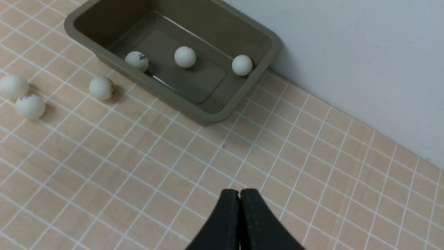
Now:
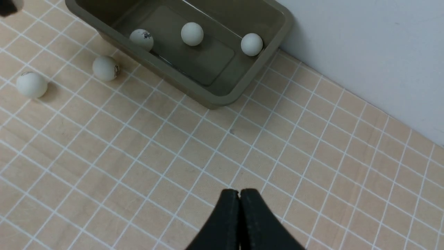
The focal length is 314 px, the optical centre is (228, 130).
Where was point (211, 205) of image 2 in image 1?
[204, 218]
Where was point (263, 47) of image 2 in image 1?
[253, 68]
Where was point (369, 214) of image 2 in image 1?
[358, 225]
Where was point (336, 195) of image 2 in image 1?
[325, 207]
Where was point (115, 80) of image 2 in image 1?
[111, 98]
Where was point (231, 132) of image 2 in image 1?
[224, 147]
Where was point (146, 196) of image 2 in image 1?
[140, 210]
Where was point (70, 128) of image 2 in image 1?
[67, 145]
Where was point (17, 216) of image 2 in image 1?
[13, 231]
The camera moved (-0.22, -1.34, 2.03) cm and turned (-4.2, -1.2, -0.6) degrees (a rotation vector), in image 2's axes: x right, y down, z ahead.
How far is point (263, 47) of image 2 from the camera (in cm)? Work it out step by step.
Match in image 1: (253, 68)
Lens distortion: small
With the camera's turn undone = (253, 68) rotated by (4.2, 1.2, 0.6) degrees = (261, 44)
Shift in y = 44 − 47 = -3 px, too small to triangulate
Estimated depth ≈ 58.7 cm
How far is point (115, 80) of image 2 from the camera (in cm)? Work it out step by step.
Match in image 1: (111, 98)
Lens distortion: small
With the camera's turn undone = (111, 98) rotated by (4.2, 1.2, 0.6) degrees = (118, 74)
Shift in y = 74 − 80 = -6 px, too small to triangulate
Estimated depth ≈ 52.8 cm
